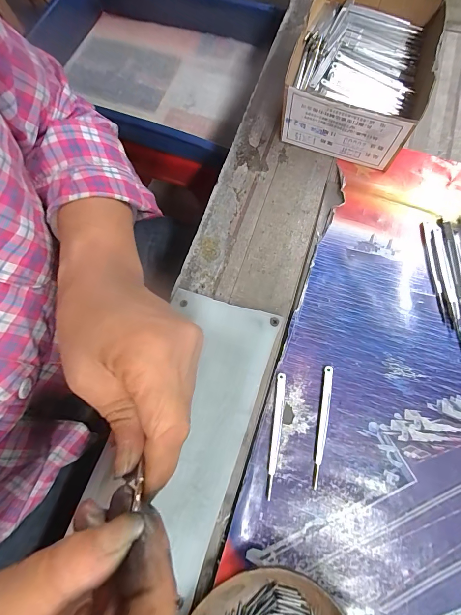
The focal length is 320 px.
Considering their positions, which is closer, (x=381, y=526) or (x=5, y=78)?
(x=5, y=78)

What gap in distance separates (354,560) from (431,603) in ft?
0.181

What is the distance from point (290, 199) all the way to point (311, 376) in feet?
0.532

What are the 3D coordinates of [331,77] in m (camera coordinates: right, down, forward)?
(0.093, -0.210, 0.256)

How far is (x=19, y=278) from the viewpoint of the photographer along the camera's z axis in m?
0.242

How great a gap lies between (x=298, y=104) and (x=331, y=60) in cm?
6.8

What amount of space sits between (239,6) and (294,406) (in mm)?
584

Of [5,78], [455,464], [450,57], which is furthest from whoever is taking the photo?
[450,57]

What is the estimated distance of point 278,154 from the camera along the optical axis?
1.004 feet

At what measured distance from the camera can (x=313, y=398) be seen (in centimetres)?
26.6

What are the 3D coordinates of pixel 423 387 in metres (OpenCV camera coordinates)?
(0.159, 0.064, 0.257)

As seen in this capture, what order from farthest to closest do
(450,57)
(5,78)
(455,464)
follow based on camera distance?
(450,57) → (455,464) → (5,78)

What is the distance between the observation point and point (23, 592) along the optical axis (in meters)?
0.150

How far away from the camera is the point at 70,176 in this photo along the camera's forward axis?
0.840 feet

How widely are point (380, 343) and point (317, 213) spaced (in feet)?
0.426

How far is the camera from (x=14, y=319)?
0.822 feet

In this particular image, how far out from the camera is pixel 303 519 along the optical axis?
0.836ft

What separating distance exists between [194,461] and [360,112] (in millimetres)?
299

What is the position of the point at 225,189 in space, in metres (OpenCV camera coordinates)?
(-0.003, -0.117, 0.305)

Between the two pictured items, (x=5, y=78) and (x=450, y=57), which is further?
(x=450, y=57)

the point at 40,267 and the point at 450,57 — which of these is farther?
the point at 450,57

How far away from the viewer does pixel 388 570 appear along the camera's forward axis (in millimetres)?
242

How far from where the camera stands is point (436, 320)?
264 mm
